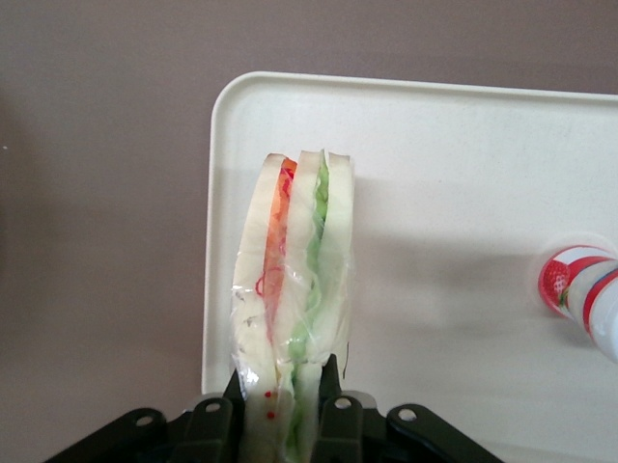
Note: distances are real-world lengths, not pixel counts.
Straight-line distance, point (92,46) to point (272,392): 0.276 metres.
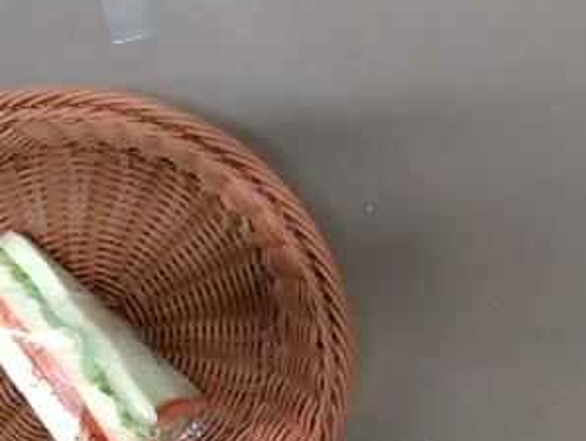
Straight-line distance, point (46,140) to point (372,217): 0.193 metres.
